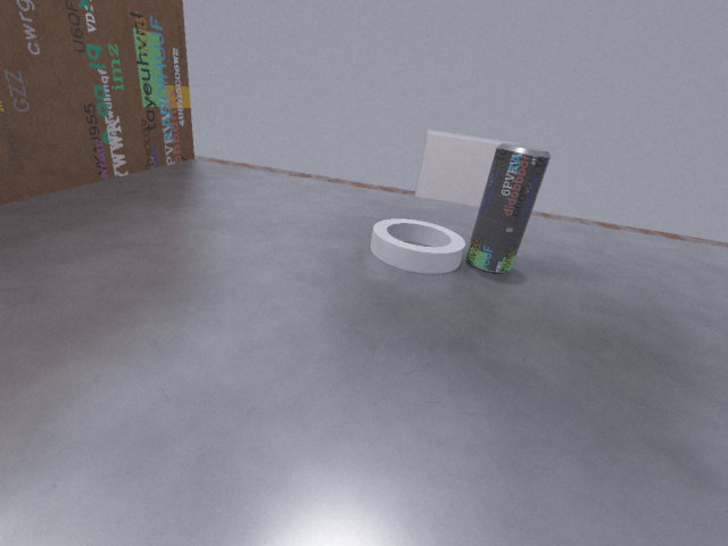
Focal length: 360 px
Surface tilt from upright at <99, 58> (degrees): 0 degrees
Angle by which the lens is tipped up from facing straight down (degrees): 64 degrees
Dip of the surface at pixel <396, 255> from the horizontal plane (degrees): 90 degrees
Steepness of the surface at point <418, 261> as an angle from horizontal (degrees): 90 degrees
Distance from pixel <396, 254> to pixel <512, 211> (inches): 5.0 inches
